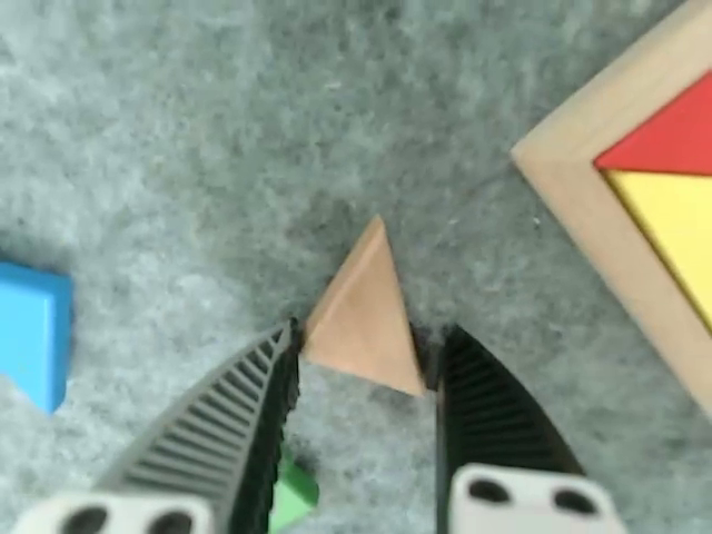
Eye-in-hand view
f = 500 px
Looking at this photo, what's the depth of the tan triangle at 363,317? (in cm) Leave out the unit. 10
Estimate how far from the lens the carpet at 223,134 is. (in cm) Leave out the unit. 9
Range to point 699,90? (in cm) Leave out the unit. 8
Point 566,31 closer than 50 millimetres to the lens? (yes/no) No.
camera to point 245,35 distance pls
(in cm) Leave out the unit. 8
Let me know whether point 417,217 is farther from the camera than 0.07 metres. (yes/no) Yes.
